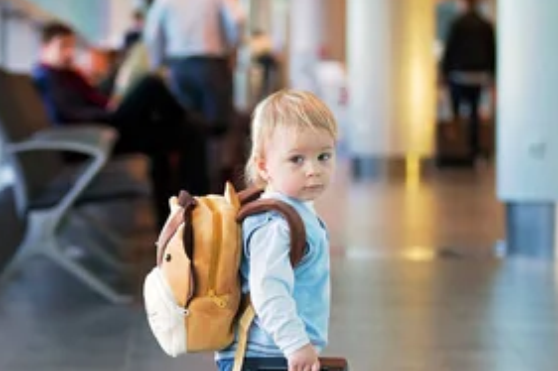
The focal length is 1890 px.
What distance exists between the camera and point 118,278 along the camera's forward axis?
31.6 ft

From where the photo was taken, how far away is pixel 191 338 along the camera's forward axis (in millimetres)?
3515

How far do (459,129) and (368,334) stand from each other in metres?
18.2

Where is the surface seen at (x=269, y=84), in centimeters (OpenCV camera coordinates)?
(-15, -147, 2760)

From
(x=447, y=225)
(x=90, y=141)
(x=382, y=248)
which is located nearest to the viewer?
(x=90, y=141)

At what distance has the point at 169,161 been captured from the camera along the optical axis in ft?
37.6

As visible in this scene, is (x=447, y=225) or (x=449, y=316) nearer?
(x=449, y=316)

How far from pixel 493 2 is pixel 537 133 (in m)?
28.5

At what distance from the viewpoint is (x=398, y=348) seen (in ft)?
23.1

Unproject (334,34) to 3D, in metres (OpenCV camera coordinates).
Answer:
(1.15, -3.12, 39.29)

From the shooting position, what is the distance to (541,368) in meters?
6.53

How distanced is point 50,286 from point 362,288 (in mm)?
1541

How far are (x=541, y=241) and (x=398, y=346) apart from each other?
13.1ft

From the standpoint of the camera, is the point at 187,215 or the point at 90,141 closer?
the point at 187,215

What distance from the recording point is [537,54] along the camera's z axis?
10807mm

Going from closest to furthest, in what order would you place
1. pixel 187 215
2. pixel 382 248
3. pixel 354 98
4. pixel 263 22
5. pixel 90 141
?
pixel 187 215
pixel 90 141
pixel 382 248
pixel 354 98
pixel 263 22

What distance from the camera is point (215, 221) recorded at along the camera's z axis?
3.49m

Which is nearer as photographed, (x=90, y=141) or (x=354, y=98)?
(x=90, y=141)

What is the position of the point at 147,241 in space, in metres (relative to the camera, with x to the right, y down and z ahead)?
(-0.83, 0.35, 11.98)

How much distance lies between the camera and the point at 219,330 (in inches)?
140

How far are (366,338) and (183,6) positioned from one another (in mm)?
5160

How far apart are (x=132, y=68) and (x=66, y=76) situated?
8.22ft

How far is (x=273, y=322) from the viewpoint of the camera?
3449 millimetres
